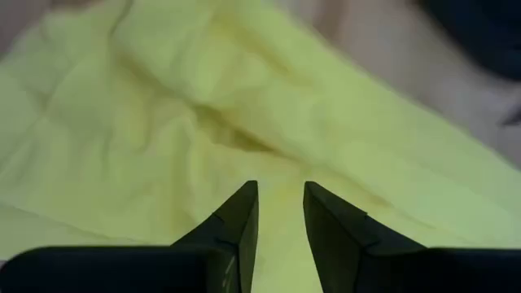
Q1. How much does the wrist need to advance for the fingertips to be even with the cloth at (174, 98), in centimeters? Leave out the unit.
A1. 11.9

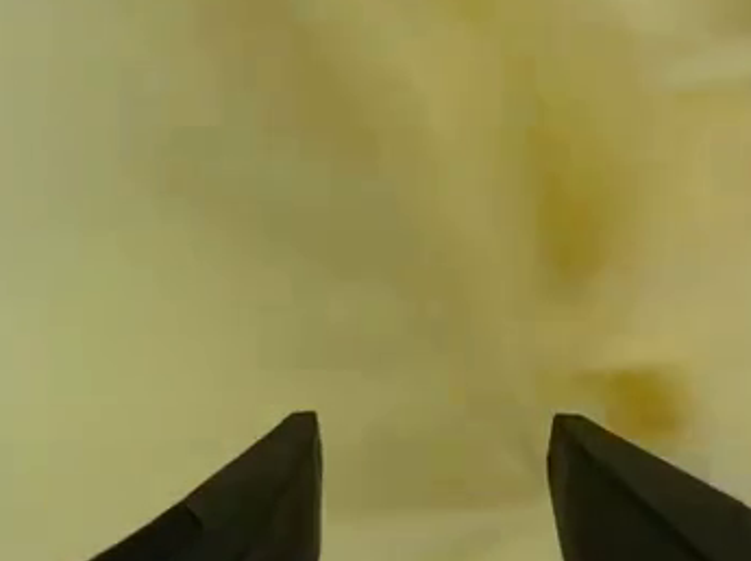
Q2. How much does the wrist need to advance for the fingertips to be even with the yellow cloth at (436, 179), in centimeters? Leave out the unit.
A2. 7.9

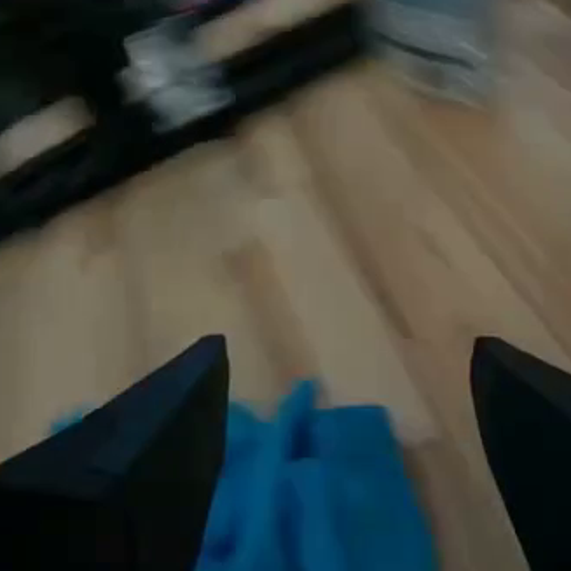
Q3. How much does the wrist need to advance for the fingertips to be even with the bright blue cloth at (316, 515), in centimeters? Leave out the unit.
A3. 10.1

